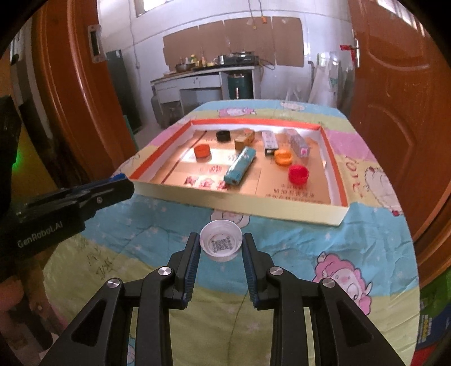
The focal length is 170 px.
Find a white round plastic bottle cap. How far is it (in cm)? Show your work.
Position in the image: (221, 238)
Opposite edges: (220, 219), (220, 261)
Size in the image = 261 - 219 = 42 px
Actual size ≈ 3.1 cm
Depth = focal length · actual size / size in the image = 170 · 3.1 / 42 = 12.5 cm
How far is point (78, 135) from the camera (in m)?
0.232
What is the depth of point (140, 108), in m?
2.479
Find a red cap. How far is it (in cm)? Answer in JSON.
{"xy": [298, 173], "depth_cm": 23.6}
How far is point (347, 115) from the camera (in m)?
1.114
